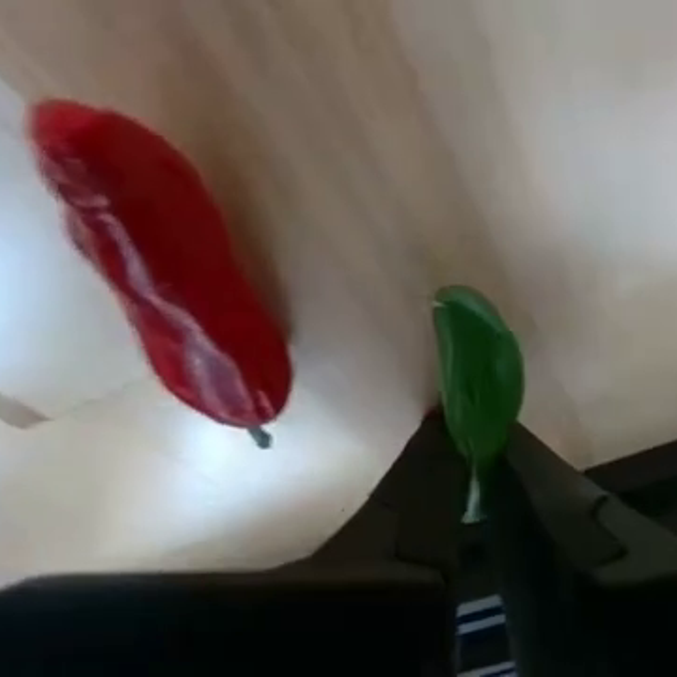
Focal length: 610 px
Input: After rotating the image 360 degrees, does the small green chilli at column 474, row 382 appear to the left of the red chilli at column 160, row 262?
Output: no
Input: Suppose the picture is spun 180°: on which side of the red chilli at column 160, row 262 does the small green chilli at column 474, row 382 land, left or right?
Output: left
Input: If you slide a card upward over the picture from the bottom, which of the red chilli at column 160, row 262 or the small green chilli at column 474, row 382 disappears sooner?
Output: the small green chilli
